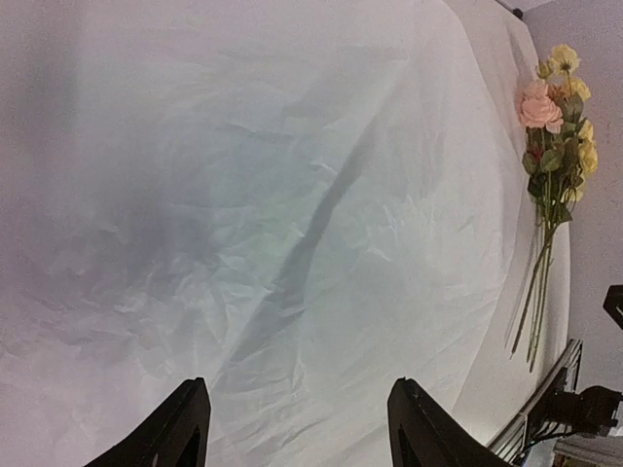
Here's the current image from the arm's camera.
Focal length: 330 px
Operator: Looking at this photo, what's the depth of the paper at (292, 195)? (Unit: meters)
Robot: 0.21 m
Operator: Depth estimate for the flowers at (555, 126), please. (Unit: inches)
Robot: 15 in
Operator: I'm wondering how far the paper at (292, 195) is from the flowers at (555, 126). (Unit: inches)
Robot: 17 in
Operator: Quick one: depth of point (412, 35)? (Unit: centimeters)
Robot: 28 cm
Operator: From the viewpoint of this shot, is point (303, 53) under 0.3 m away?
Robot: Yes
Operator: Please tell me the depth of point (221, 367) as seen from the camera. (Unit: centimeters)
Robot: 18 cm
